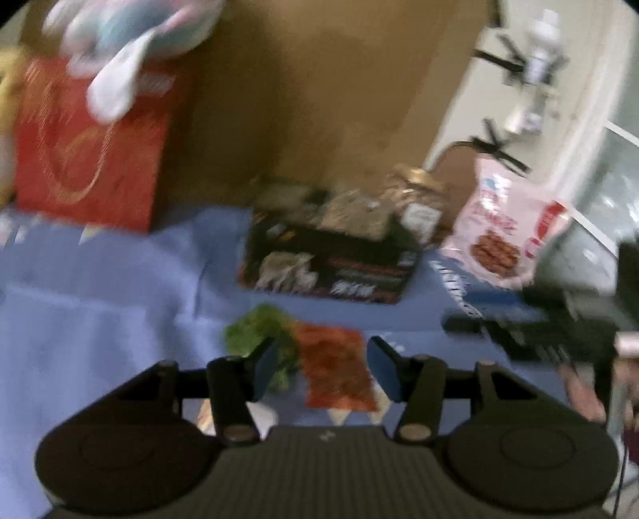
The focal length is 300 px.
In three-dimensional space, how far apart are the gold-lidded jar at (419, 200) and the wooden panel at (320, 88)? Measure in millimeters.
Approx. 225 millimeters

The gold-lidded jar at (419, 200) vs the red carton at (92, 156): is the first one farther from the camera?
Yes

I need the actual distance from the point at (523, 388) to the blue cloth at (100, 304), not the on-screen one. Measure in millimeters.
Approx. 286 millimeters

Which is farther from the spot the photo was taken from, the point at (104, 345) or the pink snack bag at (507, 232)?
The pink snack bag at (507, 232)

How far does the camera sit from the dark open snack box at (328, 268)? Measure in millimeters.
Approx. 307 millimeters

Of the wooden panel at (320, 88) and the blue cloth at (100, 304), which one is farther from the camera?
The wooden panel

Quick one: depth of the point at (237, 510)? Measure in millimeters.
Approx. 35 millimeters

